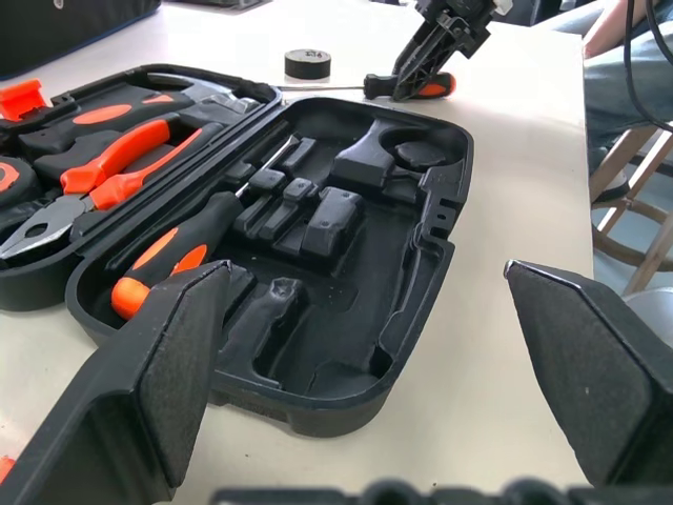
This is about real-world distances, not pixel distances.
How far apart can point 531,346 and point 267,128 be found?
233 millimetres

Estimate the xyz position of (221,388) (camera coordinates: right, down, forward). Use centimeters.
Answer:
(-3.9, 4.6, 13.9)

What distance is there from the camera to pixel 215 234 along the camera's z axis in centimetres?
20.3

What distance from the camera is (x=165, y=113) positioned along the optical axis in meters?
0.296

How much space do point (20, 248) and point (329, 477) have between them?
167 millimetres

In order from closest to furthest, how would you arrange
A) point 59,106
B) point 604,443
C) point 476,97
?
point 604,443 → point 59,106 → point 476,97

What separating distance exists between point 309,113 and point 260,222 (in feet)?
0.404

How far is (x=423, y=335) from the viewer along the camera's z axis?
0.572 feet

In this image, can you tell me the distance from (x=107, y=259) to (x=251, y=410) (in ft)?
0.310

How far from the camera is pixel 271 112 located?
295 millimetres

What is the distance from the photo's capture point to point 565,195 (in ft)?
0.869

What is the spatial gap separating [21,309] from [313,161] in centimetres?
18.1

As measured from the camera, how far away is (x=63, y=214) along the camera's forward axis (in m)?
0.205

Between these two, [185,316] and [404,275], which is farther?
[404,275]

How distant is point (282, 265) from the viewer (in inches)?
8.30

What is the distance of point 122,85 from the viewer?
13.06 inches

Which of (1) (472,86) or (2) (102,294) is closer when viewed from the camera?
(2) (102,294)

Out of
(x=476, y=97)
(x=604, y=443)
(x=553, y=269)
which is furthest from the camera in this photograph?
(x=476, y=97)

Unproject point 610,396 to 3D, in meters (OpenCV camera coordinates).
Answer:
(0.044, 0.023, 0.066)

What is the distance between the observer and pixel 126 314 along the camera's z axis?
0.551 ft

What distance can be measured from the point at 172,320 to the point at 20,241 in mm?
168

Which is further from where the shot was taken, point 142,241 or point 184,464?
point 142,241

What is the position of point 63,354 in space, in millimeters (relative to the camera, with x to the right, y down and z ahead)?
(-107, 40, 161)
